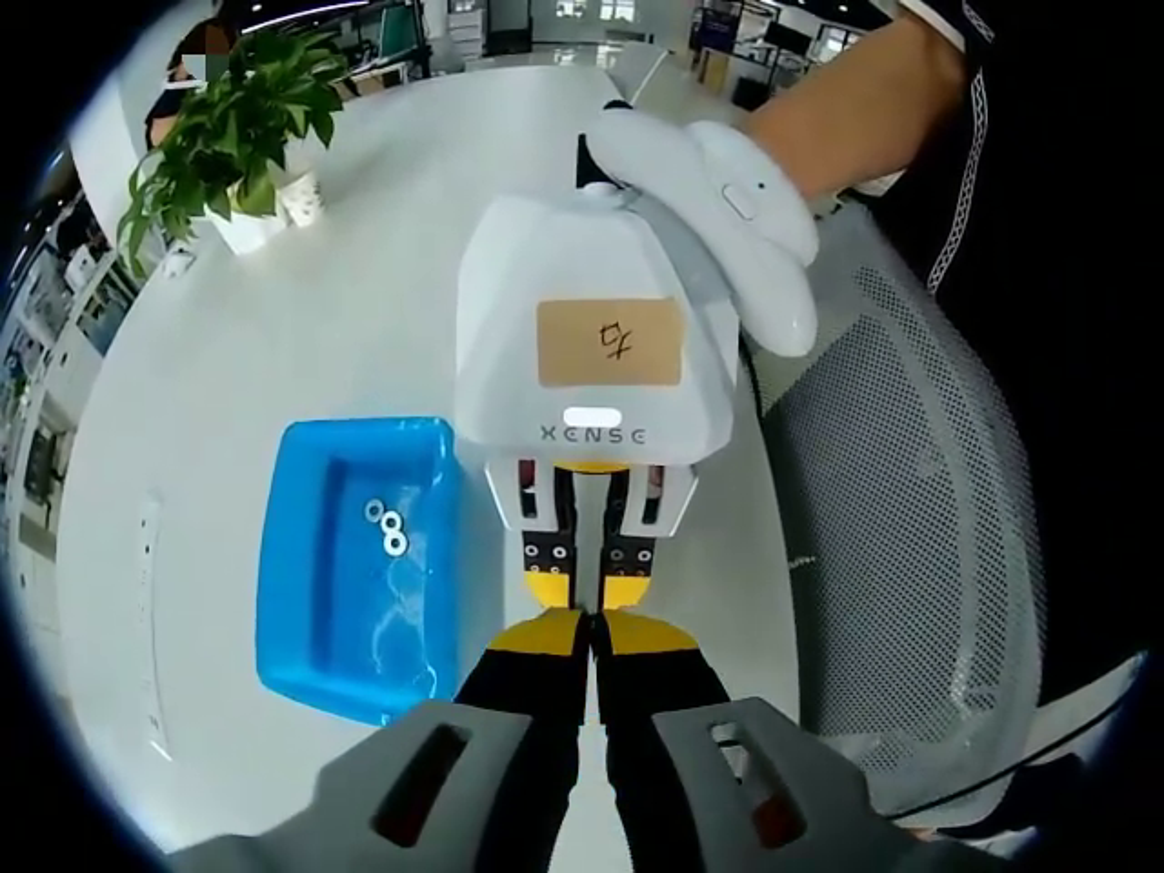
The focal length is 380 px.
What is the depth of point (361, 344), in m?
0.28
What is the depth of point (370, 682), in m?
0.17
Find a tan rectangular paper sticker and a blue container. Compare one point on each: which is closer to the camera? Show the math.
Tan rectangular paper sticker: pixel (592, 341), depth ≈ 6.6 cm
Blue container: pixel (353, 619), depth ≈ 19.0 cm
Compare the depths: 6.6 < 19.0
Closer: tan rectangular paper sticker
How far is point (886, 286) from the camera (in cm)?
20.3
